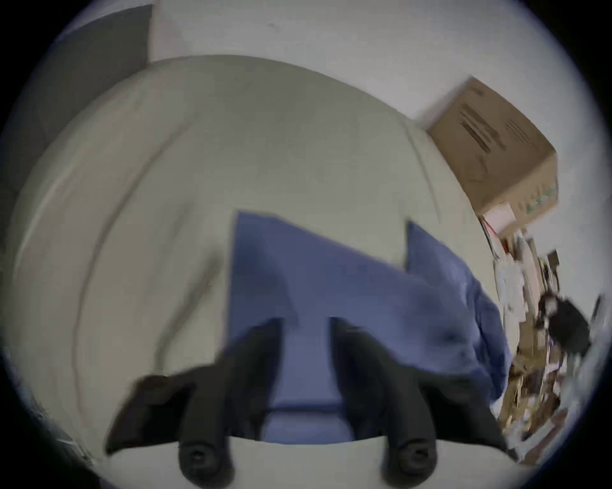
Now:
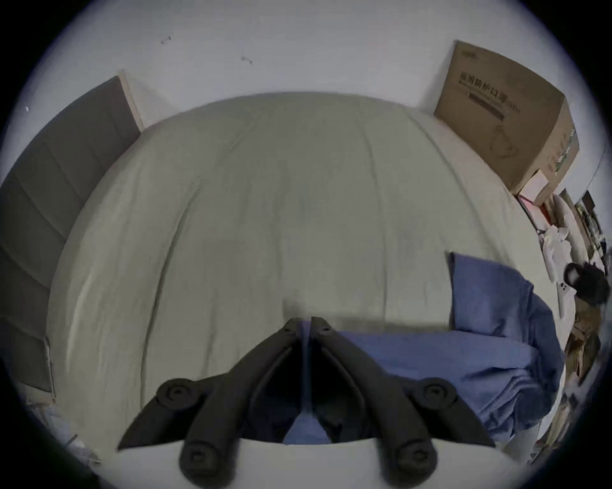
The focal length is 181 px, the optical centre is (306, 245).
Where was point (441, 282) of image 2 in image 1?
[399, 240]
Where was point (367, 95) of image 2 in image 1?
[371, 94]
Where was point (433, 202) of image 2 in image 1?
[402, 184]
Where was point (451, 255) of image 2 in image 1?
[410, 224]
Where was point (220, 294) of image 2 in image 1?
[204, 191]
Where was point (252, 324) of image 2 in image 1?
[230, 221]
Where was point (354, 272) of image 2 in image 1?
[329, 205]
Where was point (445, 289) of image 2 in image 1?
[402, 247]
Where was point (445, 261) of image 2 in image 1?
[405, 227]
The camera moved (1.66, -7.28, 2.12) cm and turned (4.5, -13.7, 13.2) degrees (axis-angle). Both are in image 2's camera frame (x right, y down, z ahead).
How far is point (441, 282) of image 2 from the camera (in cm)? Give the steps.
Match in image 1: (399, 240)
Lens distortion: too large to triangulate
Estimated depth ≈ 18.1 cm
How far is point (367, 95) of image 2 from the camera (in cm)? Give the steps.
Match in image 1: (371, 94)
Lens distortion: too large to triangulate
Estimated depth ≈ 60.1 cm
